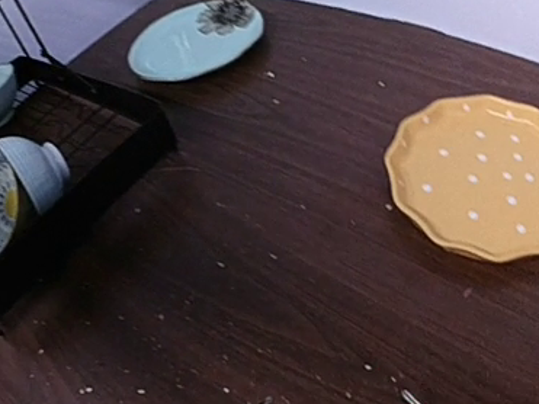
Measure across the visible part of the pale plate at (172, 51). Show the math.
Real span ≈ 19.4 cm
Edges: (130, 64), (261, 15)
Span in the image = √((261 - 130)² + (64 - 15)²) = 140 px
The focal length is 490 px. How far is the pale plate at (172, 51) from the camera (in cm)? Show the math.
Distance = focal length · real span / span in the image = 490 · 19.4 / 140 = 67.9 cm
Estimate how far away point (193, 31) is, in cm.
68.7
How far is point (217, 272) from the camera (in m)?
0.432
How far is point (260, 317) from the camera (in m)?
0.396
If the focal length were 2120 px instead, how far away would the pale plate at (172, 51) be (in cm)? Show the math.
Distance = focal length · real span / span in the image = 2120 · 19.4 / 140 = 293.8 cm
